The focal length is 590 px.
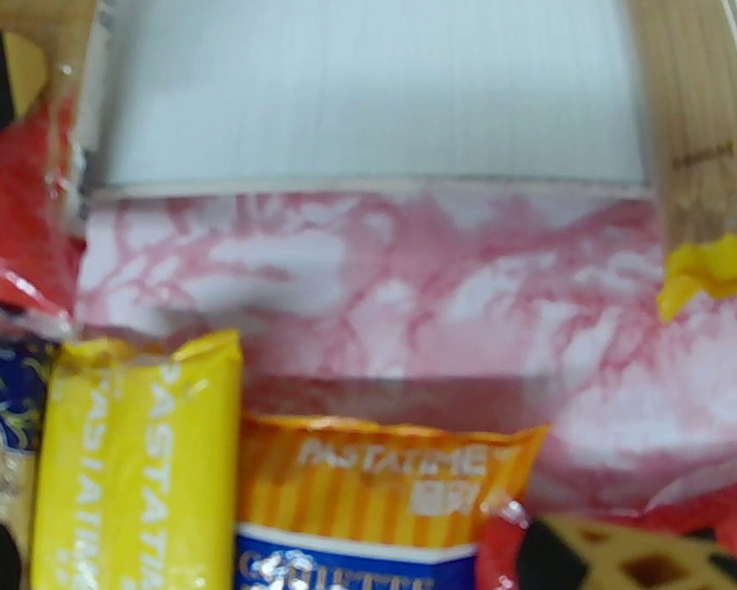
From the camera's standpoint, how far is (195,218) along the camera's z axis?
0.312 meters

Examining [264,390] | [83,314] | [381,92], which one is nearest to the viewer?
[381,92]

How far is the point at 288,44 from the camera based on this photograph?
246mm

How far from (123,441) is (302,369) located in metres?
0.093

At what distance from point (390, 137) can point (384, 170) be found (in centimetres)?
1.5

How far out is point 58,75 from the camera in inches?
8.36

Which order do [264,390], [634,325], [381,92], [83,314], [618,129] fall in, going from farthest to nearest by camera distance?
[83,314] > [264,390] > [634,325] > [381,92] > [618,129]

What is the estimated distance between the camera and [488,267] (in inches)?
10.76

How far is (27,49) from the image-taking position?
7.45 inches

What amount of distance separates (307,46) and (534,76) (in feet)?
0.334

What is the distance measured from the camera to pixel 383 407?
0.270 meters

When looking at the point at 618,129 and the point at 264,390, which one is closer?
the point at 618,129

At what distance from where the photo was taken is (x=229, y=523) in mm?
219

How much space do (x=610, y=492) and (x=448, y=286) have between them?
5.00 inches

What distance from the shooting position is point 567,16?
0.220 metres

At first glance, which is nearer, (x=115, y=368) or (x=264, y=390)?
(x=115, y=368)

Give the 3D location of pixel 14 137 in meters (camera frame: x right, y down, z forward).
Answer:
(-0.148, -0.068, 0.206)

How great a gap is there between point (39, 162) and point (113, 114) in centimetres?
6.1

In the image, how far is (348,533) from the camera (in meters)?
0.214

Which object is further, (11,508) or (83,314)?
(83,314)

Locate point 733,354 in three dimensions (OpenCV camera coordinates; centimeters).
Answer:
(18.3, 2.9, 23.8)

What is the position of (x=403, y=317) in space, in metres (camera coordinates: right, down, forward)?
(0.017, 0.010, 0.277)

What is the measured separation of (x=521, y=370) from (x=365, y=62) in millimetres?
153
